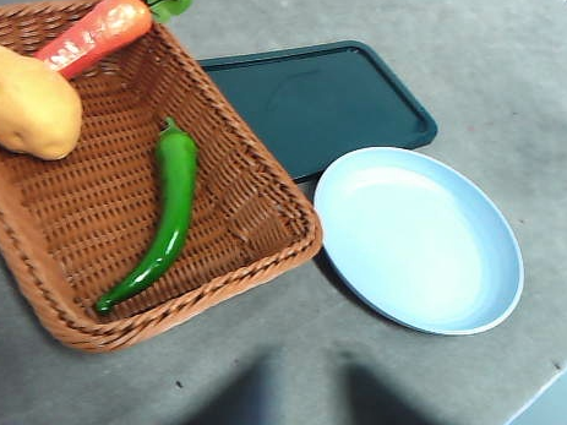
Relative to the camera, the potato at column 16, row 99 sits at a depth of 36.8 centimeters.
The approach-axis offset between the TCP and the pepper at column 164, row 206 is 28.1 centimeters.
To line up with the pepper at column 164, row 206, the gripper must shift left.
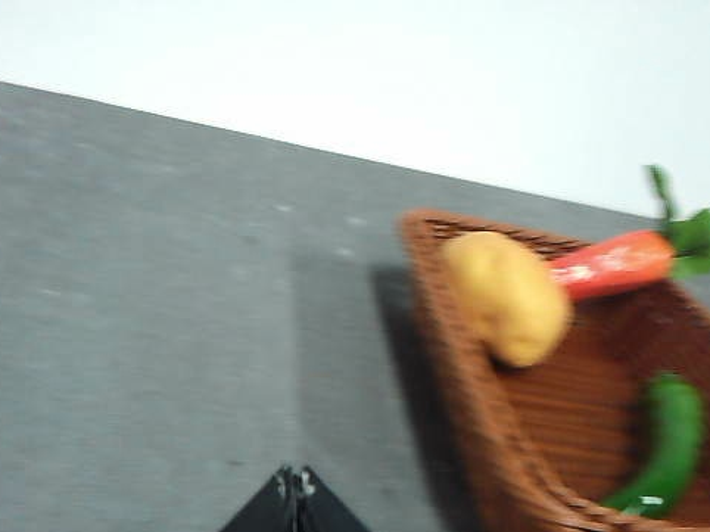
Relative to the camera, the brown wicker basket at column 504, row 487 sits at a depth of 24.4 centimeters.
The approach-axis offset between the TCP and the dark-green pepper at column 663, row 447 is 18.9 centimeters.
To line up with the brown wicker basket at column 504, row 487, the gripper must shift right.
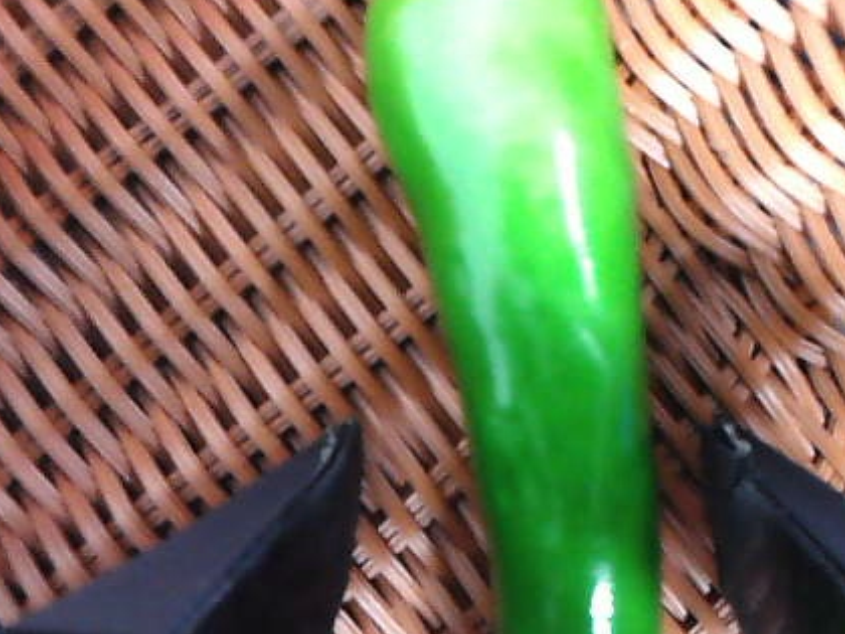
Relative to the camera, the basket at column 178, row 182 sits at a depth of 14.1 centimeters.
To line up with the basket at column 178, row 182, the gripper must shift left.
